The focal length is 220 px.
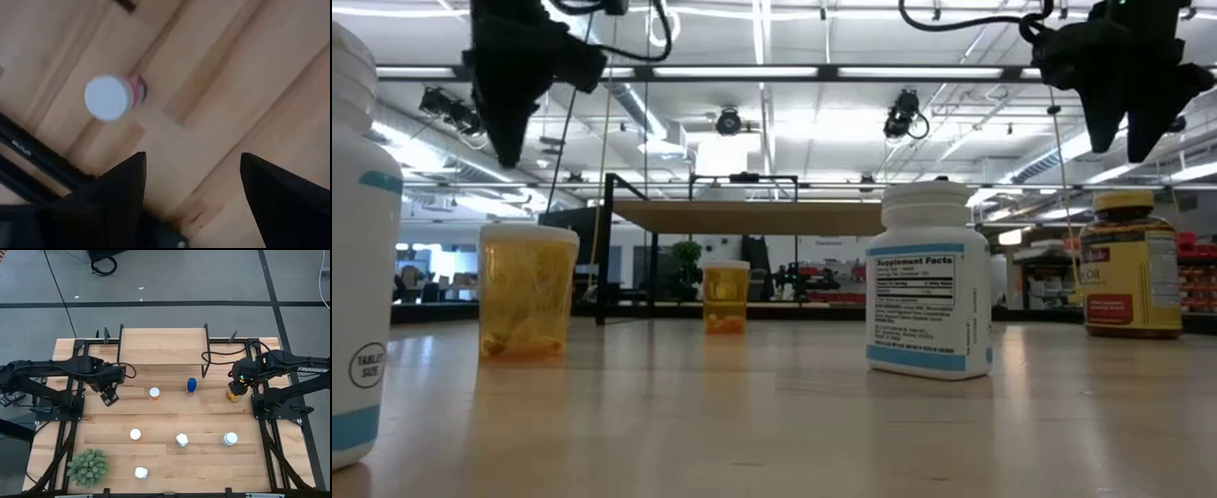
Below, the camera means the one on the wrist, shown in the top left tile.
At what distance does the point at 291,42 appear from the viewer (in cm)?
22.4

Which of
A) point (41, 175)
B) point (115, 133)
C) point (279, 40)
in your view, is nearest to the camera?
point (279, 40)

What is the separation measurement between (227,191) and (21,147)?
10.43 inches

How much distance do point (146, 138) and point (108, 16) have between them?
143 mm

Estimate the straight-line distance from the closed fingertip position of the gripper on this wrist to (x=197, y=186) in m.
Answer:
0.18

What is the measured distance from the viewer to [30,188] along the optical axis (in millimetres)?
294

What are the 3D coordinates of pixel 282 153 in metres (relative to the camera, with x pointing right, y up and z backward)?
(0.139, -0.035, -0.254)

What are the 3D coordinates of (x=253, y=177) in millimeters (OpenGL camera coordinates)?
(37, -22, -90)

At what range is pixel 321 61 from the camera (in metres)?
0.22

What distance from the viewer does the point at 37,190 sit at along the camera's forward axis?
0.966 feet

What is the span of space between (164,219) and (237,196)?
10.2 centimetres

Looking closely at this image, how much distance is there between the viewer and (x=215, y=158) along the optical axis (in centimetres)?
26.8

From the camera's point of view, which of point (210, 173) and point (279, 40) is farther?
point (210, 173)

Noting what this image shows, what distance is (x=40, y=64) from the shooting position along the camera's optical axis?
0.892 ft

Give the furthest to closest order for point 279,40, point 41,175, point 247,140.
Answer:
point 41,175 > point 247,140 > point 279,40

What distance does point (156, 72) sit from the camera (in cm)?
25.3

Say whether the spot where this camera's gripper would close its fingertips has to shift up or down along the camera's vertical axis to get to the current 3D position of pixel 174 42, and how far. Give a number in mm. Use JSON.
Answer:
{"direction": "up", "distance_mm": 108}

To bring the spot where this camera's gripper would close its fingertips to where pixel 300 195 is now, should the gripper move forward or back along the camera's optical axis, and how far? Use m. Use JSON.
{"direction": "back", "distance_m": 0.045}

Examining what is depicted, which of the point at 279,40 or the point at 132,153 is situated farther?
the point at 132,153

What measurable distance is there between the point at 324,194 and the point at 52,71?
0.29m

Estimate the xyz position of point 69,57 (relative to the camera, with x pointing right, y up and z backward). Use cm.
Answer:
(-11.0, 7.8, -26.4)

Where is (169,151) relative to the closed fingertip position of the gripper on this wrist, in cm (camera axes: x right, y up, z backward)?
(-1.0, -1.4, -16.6)

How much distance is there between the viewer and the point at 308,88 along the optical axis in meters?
0.23

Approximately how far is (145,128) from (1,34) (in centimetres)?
20.1

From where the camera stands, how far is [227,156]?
0.27 meters

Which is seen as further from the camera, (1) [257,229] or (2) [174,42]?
(1) [257,229]

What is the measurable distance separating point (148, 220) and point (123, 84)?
0.19 m
